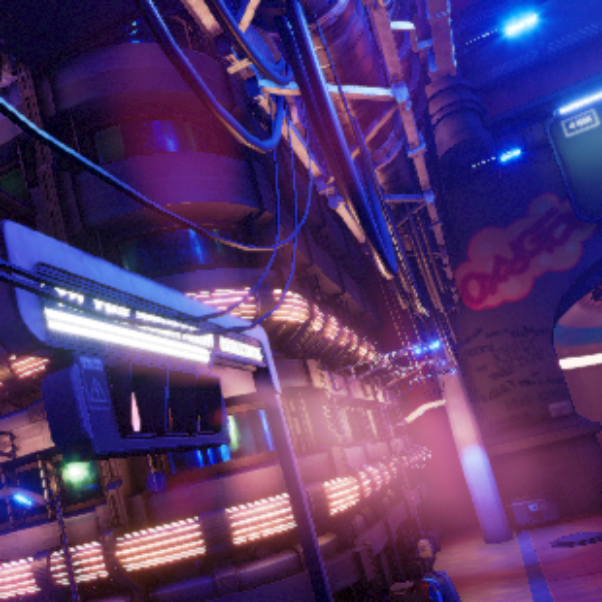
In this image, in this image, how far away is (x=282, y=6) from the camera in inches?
337

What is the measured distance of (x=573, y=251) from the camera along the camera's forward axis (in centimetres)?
3223

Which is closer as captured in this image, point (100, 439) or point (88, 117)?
point (100, 439)

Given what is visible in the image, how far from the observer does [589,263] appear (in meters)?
31.9

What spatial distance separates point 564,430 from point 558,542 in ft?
24.4

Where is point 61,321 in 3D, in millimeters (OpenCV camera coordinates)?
(-1764, 168, 4390)

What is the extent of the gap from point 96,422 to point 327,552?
1115cm

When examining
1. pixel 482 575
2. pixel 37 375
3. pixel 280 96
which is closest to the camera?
pixel 280 96

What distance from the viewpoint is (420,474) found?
110ft

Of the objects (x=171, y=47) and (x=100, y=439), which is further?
(x=171, y=47)

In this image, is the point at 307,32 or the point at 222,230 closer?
the point at 307,32

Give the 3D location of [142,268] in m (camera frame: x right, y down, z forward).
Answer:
(-3.85, -0.68, 14.79)

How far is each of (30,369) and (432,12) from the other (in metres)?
10.3

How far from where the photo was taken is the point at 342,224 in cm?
3605

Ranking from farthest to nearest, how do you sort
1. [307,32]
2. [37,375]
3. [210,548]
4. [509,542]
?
[509,542] > [37,375] > [210,548] > [307,32]

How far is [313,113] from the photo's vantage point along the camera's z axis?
29.8 feet

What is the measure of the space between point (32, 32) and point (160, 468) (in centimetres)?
999

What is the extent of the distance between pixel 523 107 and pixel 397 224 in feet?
76.1

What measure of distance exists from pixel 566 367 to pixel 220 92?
41.8 meters

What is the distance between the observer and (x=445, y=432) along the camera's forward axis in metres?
34.1

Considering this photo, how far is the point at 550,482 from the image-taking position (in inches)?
1181

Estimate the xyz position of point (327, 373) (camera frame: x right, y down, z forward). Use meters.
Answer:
(0.68, 2.26, 18.32)

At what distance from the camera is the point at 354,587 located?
14.0 m
